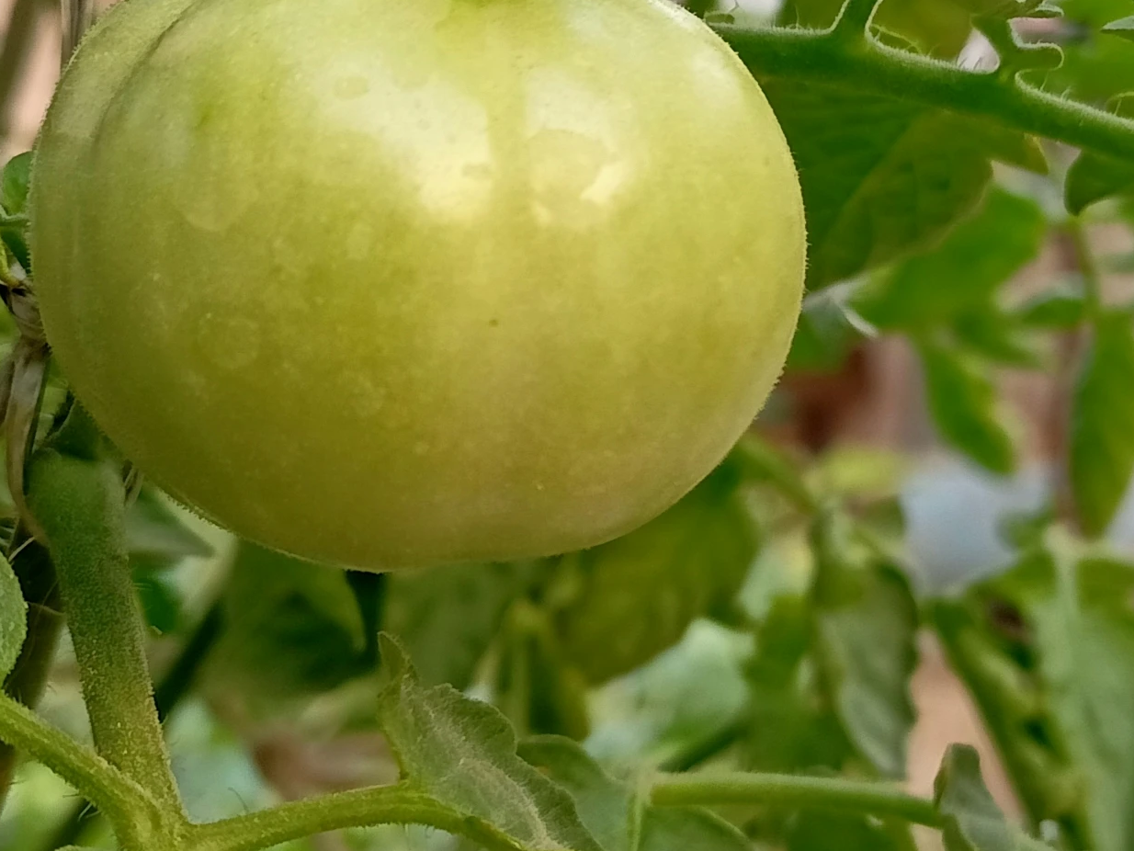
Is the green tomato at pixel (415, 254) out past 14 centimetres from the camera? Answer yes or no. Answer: yes
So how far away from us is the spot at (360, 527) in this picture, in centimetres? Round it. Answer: Roughly 21 centimetres.
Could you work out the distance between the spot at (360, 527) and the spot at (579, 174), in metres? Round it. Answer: roughly 0.04 metres
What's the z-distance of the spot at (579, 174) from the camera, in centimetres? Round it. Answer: Somewhere near 21 centimetres.
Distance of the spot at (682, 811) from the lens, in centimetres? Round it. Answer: It's about 28 centimetres away.
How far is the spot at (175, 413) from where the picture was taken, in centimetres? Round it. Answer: I'd estimate 21 centimetres.
